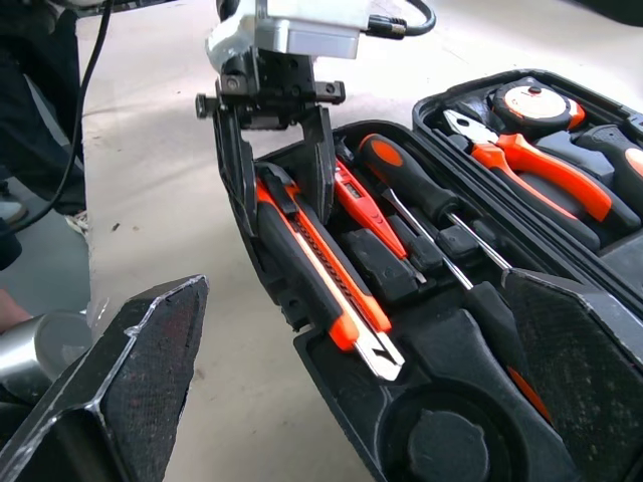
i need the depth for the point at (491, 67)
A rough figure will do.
It's about 16 in away.
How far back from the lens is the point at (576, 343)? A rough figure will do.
The camera is 3 in from the point at (576, 343).
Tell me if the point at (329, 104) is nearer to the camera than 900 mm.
Yep.
